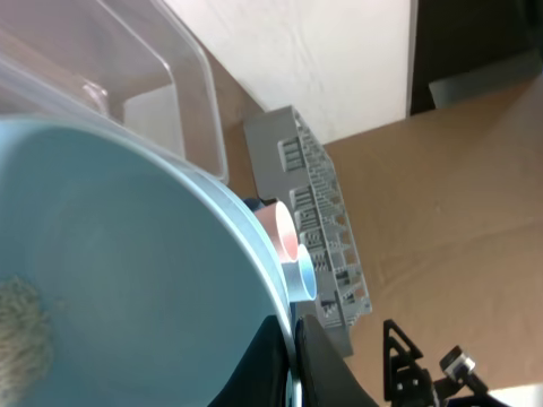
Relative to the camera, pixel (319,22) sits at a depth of 62 centimetres.
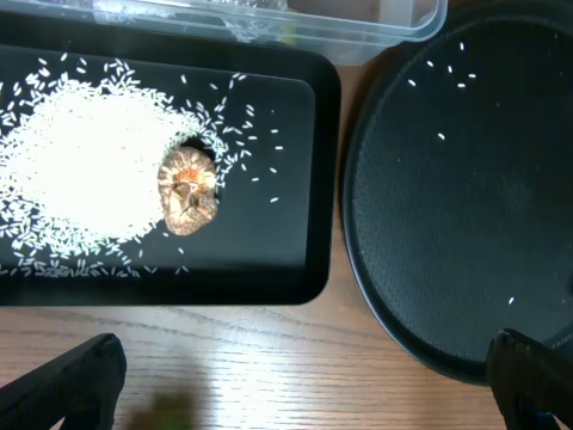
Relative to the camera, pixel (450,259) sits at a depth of 35 centimetres.
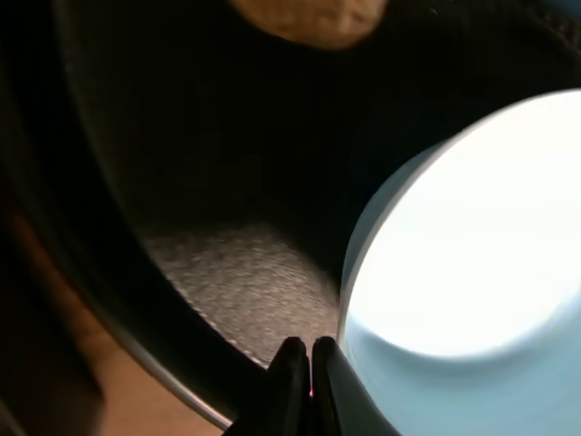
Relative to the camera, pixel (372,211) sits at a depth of 13 centimetres.
